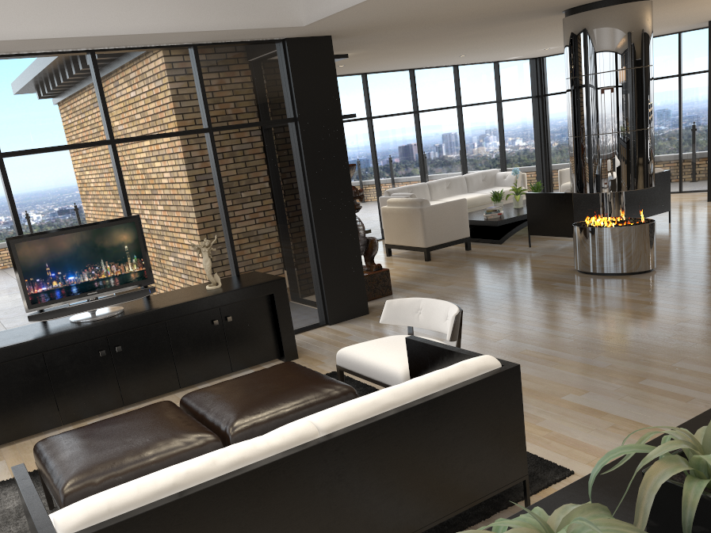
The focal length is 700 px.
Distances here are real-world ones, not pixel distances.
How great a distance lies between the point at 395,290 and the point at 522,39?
4.17m

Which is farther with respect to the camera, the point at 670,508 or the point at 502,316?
the point at 502,316

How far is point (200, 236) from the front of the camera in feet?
21.0

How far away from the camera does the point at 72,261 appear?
5.38 metres

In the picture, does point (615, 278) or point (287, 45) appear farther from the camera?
point (615, 278)

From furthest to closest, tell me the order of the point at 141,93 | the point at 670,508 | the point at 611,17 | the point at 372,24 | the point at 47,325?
the point at 611,17 > the point at 372,24 > the point at 141,93 > the point at 47,325 > the point at 670,508

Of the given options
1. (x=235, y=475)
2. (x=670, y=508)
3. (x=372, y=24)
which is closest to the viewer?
(x=670, y=508)

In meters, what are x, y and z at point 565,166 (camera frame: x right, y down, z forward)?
(4.15, -1.96, 14.05)

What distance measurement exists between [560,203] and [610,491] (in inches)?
320

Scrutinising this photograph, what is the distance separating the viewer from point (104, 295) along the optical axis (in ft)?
18.2

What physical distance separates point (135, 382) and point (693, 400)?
4.01 m

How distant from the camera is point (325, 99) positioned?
22.6ft

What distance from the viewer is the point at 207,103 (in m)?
6.30

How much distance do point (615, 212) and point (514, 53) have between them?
17.8 feet

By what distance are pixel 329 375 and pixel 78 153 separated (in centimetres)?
271

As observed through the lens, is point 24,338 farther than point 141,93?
No

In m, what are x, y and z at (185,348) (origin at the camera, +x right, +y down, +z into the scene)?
(-1.38, 0.67, 5.67)

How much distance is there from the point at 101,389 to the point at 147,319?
641mm

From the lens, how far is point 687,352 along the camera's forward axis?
5020 millimetres

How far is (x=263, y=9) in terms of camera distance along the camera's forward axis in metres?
5.88

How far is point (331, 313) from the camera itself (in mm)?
7101

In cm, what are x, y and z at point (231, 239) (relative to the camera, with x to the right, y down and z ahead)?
(-114, -24, 651)

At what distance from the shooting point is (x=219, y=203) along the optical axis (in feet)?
21.3
